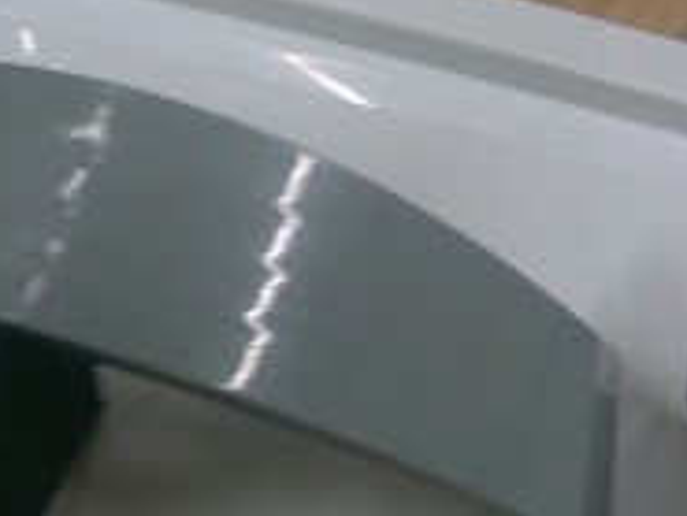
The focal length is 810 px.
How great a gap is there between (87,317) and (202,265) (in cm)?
1.5

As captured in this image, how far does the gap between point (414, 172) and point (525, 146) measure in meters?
0.024

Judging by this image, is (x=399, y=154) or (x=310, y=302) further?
(x=399, y=154)

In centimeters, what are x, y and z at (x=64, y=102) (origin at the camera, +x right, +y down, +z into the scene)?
(-2.7, -1.5, 7.7)

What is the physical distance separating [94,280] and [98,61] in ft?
0.339

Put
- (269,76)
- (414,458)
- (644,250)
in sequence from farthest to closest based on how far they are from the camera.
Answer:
(269,76) → (644,250) → (414,458)

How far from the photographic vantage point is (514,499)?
93mm

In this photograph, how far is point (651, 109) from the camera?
16.3cm

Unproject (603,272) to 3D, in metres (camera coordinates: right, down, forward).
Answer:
(0.044, 0.002, 0.139)

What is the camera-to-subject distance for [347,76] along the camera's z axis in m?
0.168

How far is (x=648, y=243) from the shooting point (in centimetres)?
14.4

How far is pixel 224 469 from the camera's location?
4.01 inches

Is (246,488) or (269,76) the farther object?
(269,76)

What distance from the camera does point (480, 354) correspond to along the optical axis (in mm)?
95

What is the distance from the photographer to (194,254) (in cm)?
8.2

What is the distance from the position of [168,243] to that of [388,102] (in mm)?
93

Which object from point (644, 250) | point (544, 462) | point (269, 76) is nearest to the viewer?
point (544, 462)

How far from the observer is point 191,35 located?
171 millimetres

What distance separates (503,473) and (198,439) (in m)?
0.039

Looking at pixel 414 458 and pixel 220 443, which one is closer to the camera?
pixel 414 458

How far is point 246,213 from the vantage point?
8.6cm

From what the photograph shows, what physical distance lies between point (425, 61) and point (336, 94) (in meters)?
0.020

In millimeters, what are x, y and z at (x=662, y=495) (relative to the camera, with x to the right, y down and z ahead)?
(42, 31, 106)
